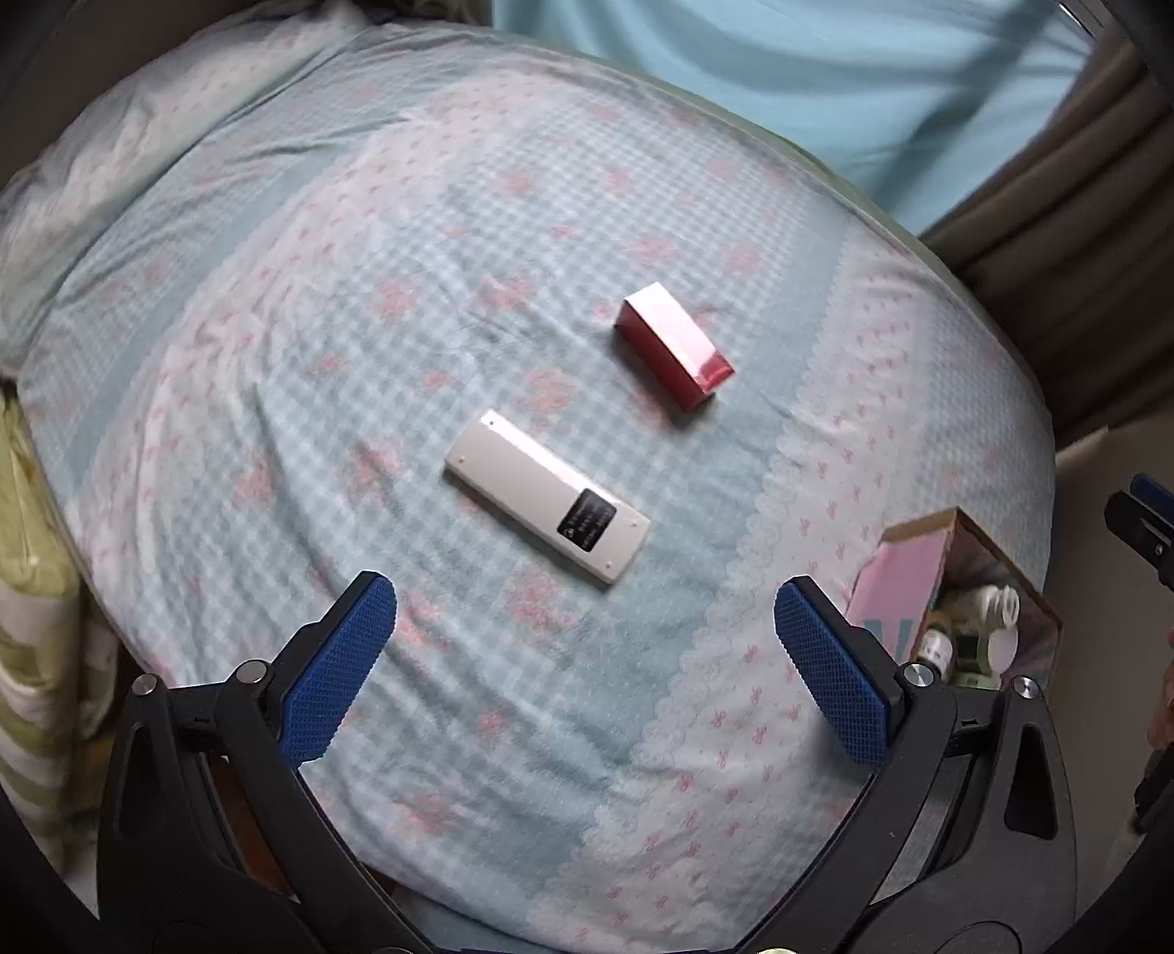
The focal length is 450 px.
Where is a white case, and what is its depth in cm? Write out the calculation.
Location: (495, 459)
Edge pixels: (460, 434), (633, 555)
Size in the image = sqrt((633 - 460)^2 + (555 - 434)^2) = 211 px
Physical size ≈ 15.6 cm
Distance from the camera = focal length * physical size / size in the image = 450 * 15.6 / 211 = 33.3 cm
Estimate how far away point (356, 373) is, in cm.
34.4
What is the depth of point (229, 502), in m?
0.288
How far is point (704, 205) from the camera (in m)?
0.470
